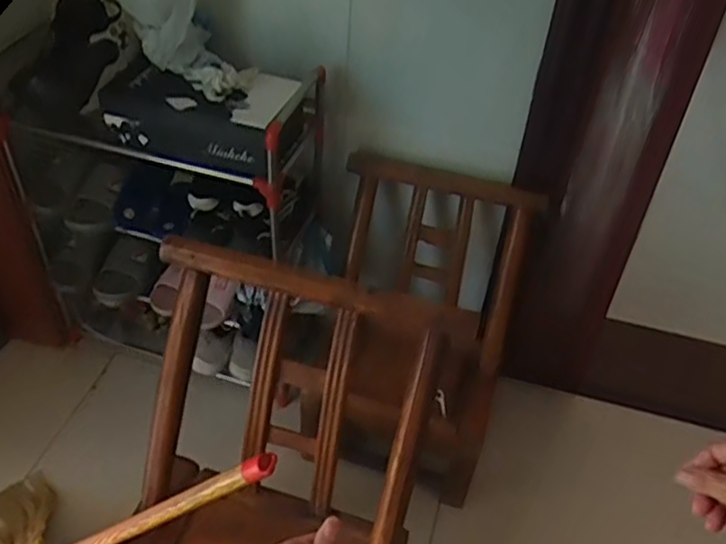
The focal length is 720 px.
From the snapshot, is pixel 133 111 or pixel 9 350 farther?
pixel 9 350

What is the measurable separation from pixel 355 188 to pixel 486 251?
1.028 ft

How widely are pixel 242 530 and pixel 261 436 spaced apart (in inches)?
6.43

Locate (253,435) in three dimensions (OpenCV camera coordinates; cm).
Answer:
(-15.7, 23.5, 103.7)

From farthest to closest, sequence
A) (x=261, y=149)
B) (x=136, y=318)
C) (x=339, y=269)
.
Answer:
(x=136, y=318), (x=339, y=269), (x=261, y=149)

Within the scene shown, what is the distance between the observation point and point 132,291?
1699mm

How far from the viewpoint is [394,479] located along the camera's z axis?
989mm

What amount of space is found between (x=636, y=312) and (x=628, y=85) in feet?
2.712

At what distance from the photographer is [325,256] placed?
4.954 ft

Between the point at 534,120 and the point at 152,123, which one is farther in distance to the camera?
the point at 534,120

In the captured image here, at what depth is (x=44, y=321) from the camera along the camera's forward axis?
171.1 centimetres

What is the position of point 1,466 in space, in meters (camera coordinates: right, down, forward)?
(-0.815, 0.440, 1.629)

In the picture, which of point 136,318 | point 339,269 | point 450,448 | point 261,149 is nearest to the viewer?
point 261,149

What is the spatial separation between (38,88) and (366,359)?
0.781 m

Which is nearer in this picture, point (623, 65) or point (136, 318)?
point (623, 65)

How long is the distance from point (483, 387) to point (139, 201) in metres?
0.848

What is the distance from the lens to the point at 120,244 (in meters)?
1.634

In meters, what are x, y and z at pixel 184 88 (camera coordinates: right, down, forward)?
(-0.316, -0.324, 1.278)

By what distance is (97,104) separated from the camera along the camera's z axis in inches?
51.16

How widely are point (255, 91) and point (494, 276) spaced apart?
655 millimetres

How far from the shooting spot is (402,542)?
3.563ft

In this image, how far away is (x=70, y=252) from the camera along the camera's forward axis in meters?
1.622

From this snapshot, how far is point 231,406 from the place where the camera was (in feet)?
5.741
